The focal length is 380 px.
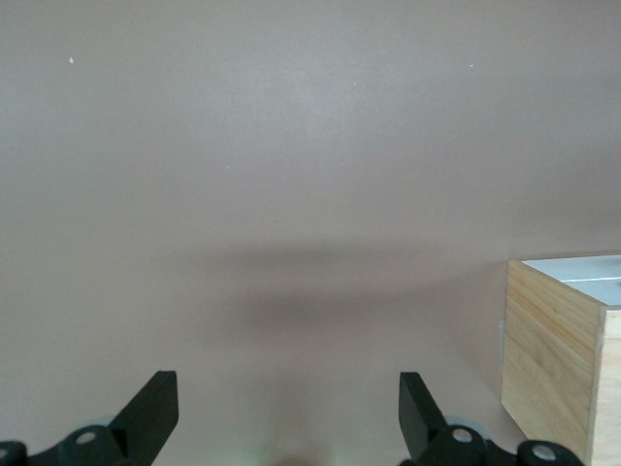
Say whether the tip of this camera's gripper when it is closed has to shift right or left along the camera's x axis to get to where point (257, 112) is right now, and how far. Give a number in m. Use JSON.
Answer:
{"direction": "left", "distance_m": 0.070}

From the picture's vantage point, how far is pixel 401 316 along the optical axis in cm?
60.6

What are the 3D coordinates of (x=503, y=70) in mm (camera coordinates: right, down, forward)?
(267, -235, 525)

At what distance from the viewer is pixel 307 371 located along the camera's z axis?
0.627 m

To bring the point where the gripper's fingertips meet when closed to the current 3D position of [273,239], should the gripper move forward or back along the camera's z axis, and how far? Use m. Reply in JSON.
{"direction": "forward", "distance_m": 0.414}

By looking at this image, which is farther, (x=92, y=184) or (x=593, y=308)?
(x=92, y=184)

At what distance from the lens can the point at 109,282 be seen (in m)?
0.593

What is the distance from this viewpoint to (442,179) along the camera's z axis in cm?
55.9

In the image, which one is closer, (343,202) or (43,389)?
(343,202)

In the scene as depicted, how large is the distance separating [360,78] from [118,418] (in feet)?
1.679

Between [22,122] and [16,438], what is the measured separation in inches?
21.10

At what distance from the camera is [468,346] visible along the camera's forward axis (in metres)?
0.618

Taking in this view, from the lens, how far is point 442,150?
54.9 cm

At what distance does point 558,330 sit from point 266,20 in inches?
22.15

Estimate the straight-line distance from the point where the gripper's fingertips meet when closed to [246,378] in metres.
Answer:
0.506

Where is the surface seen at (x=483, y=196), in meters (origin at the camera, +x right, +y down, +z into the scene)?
(0.256, -0.061, 0.564)

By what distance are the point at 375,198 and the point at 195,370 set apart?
407mm

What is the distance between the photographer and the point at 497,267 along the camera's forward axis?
0.589 meters

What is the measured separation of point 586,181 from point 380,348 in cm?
40.5

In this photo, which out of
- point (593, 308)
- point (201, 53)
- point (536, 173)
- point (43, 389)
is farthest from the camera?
point (43, 389)

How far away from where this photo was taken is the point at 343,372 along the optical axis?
62.7cm

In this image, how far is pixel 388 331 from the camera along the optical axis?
2.006ft

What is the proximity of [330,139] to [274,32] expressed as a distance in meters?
0.163

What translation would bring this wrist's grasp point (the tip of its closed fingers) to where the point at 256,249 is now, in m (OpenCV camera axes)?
(-0.078, -0.043, 0.418)

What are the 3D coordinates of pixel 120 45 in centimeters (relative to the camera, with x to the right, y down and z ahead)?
(-26.7, -26.6, 51.7)

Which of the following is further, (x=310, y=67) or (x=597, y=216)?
(x=597, y=216)

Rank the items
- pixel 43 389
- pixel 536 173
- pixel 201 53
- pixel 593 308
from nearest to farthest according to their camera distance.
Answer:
pixel 593 308
pixel 201 53
pixel 536 173
pixel 43 389
